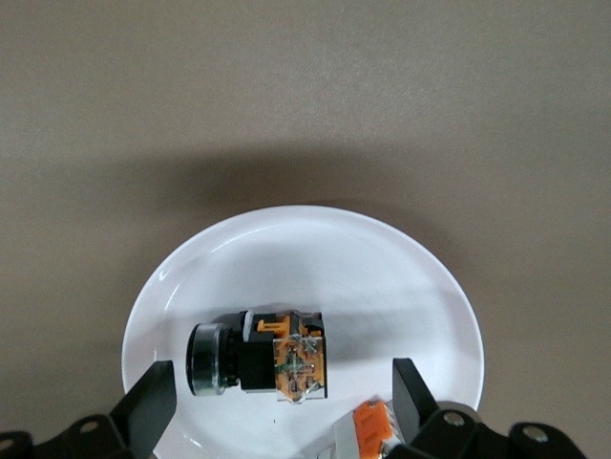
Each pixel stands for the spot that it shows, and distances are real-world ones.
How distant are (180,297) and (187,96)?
10.1 cm

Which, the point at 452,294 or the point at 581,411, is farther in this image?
the point at 581,411

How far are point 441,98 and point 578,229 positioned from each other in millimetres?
101

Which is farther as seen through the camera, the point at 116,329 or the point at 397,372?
the point at 116,329

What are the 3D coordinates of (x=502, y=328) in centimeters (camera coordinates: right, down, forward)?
(10.9, 5.5, 20.5)

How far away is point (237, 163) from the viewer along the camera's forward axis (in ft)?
0.602

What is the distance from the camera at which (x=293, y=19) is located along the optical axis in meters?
0.167

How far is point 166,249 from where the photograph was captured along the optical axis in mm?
194

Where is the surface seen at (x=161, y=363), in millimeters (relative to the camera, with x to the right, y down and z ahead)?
(-57, 51, 142)

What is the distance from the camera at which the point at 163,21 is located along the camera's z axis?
0.548 feet

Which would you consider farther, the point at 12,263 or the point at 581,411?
the point at 581,411

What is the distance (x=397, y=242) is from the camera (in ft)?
0.596

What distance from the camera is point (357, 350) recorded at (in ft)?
0.670

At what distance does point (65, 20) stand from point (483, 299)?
0.248 meters

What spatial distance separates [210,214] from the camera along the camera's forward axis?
19.0 cm

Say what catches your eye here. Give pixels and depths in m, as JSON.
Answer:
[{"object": "orange switch", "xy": [257, 356], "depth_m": 0.176}, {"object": "small white plate", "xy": [314, 257], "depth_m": 0.189}]

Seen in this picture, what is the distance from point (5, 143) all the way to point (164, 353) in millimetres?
132

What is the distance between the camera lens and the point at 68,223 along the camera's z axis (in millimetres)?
190
